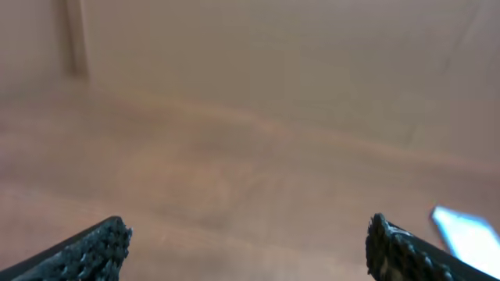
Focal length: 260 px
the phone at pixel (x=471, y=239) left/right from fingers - Right by 30.7 centimeters
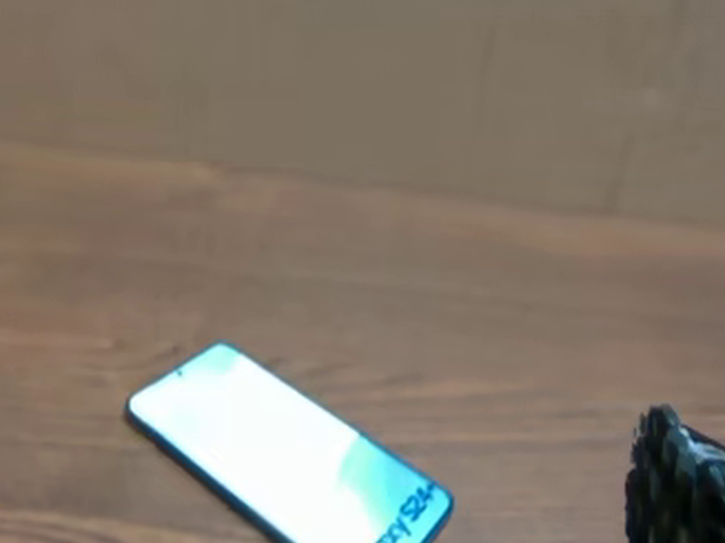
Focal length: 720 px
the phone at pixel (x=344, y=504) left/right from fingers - Right by 2.1 centimeters
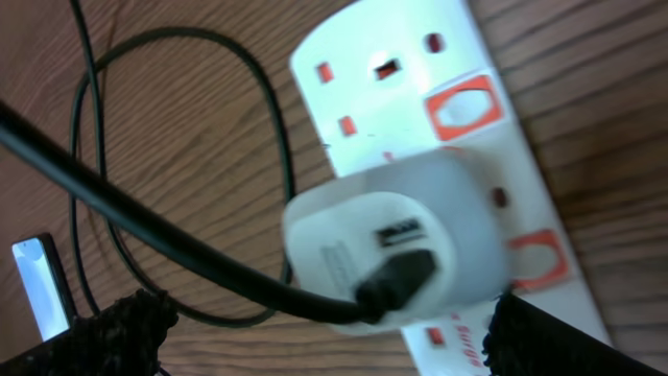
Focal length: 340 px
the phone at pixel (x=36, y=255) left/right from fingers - Left by 28.2 centimeters
